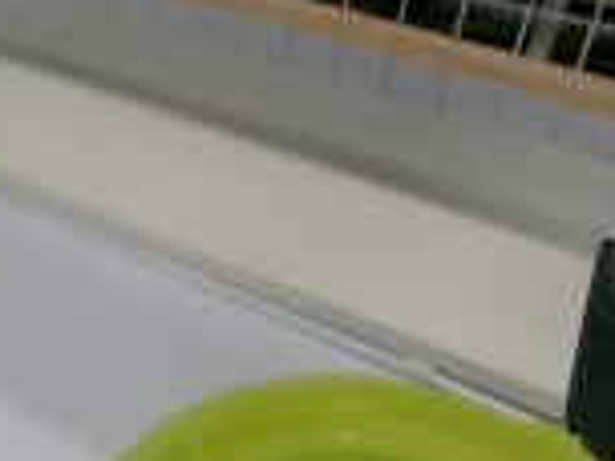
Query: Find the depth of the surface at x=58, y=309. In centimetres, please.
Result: about 29.1cm
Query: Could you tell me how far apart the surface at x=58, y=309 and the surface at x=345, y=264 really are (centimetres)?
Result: about 10.1cm
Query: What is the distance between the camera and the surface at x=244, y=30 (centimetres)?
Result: about 46.6cm
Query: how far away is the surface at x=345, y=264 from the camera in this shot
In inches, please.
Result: about 12.3in
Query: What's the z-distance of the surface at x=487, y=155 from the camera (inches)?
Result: about 15.3in
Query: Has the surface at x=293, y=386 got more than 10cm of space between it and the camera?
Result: yes
